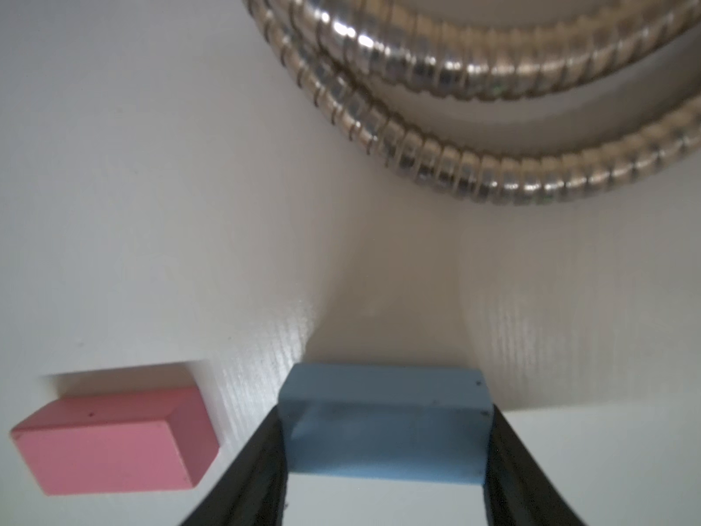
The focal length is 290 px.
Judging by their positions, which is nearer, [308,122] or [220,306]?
[308,122]

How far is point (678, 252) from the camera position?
7.5 centimetres

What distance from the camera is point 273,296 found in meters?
0.097

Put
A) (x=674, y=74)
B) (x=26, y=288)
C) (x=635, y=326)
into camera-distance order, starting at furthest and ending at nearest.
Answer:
(x=26, y=288) > (x=635, y=326) > (x=674, y=74)

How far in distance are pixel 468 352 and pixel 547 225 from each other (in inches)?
1.74

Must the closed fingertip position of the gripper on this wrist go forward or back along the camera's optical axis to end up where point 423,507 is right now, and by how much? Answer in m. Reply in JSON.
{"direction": "forward", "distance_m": 0.019}

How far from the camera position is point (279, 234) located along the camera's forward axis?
89 millimetres

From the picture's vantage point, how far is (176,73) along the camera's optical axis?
7.8 cm

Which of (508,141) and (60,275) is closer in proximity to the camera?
(508,141)

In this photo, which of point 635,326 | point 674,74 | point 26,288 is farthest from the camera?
point 26,288

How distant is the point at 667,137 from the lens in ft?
0.195

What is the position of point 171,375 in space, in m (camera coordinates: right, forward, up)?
(-0.063, 0.110, -0.037)

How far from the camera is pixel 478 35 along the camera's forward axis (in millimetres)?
58

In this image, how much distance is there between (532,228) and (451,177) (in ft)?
0.106

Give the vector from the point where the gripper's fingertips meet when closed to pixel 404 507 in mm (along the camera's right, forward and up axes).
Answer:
(13, 21, -40)

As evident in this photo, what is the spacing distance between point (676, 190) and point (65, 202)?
172mm

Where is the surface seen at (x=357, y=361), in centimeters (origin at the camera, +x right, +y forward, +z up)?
(0.3, 10.1, -3.1)

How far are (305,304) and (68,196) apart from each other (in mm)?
75

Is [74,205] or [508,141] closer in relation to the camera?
[508,141]

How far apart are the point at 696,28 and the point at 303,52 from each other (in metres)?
0.089

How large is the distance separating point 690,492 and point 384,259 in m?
0.137

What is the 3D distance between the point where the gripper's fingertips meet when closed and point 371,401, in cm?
2.0

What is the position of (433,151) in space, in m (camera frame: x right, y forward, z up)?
(0.020, 0.068, 0.024)

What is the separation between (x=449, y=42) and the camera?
58mm

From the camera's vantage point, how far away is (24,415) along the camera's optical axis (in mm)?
124

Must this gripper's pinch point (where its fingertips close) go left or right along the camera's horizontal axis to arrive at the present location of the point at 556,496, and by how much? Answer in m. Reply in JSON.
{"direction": "right", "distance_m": 0.036}

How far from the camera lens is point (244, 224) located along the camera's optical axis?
0.089m
